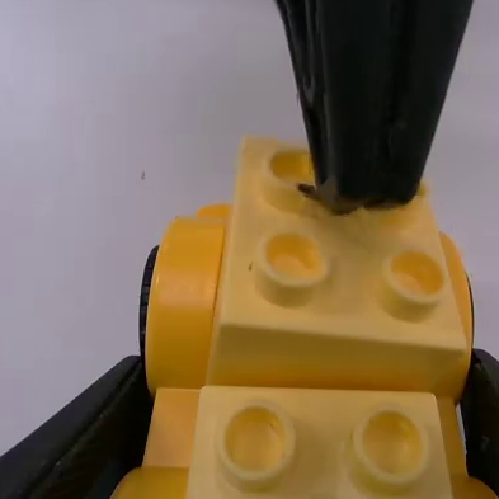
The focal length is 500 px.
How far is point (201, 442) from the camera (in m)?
0.062
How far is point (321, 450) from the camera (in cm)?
6.0
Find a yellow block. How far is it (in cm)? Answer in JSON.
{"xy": [333, 302], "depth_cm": 6.8}
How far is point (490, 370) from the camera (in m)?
0.081
